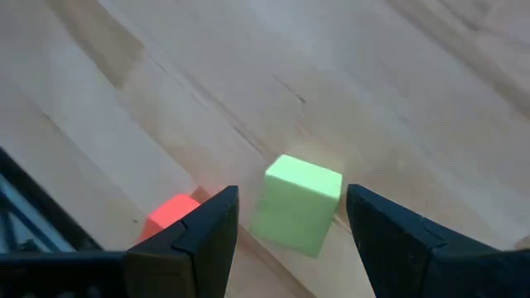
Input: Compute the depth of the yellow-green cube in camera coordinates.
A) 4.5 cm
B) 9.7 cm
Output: B
